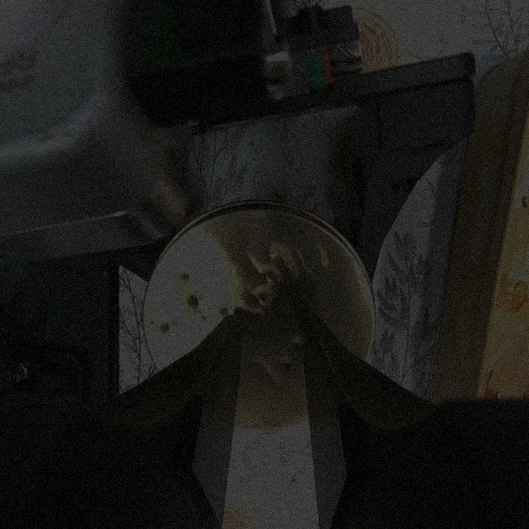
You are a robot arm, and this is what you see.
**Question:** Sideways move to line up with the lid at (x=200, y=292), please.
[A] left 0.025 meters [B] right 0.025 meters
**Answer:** A

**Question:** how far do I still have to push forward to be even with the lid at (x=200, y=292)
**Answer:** 0.008 meters

